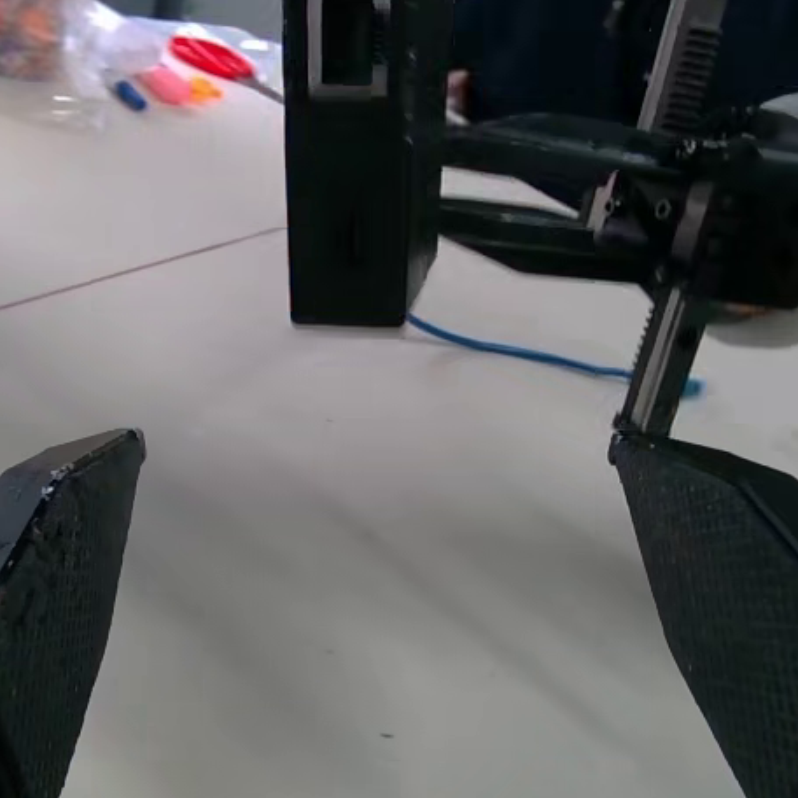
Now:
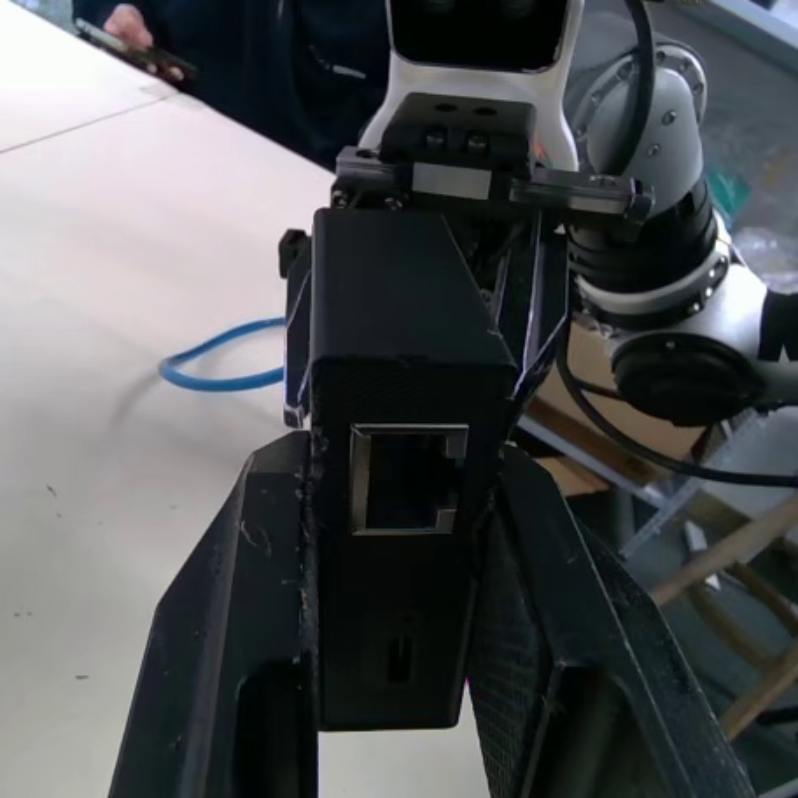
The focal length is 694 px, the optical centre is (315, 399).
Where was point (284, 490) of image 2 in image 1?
on the gripper
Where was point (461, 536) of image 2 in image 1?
on the gripper
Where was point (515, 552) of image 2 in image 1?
on the gripper
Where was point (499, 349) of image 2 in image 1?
on the gripper
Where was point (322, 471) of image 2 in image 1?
on the gripper
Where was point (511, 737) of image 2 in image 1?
on the gripper
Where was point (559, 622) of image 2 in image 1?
on the gripper
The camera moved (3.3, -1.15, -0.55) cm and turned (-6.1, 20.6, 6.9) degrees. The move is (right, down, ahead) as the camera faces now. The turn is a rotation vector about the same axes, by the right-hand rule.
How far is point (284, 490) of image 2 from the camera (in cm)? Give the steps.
In image 1: it moves with the camera, so can't triangulate
Estimated depth ~ 8.1 cm
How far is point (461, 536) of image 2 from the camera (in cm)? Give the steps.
In image 1: it moves with the camera, so can't triangulate
Estimated depth ~ 7.7 cm
